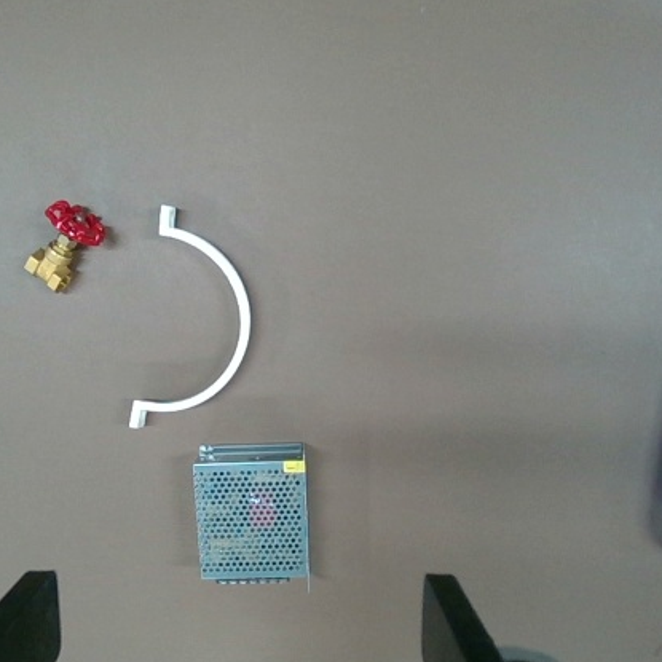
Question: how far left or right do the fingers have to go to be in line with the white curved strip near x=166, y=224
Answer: left by 87 millimetres

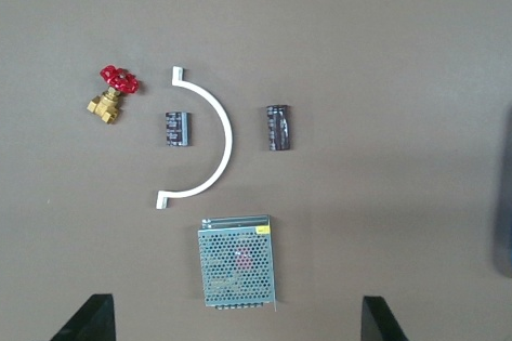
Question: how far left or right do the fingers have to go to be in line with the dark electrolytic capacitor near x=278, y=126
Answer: right by 29 millimetres

